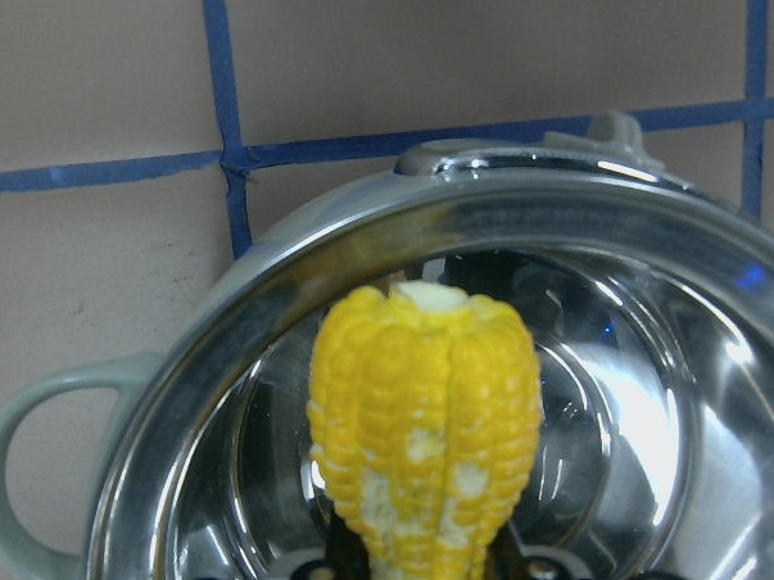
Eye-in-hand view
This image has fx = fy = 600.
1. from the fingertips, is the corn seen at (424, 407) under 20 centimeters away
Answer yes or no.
Yes.
